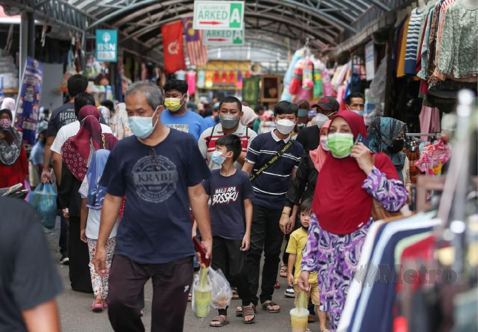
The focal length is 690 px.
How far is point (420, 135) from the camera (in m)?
7.05
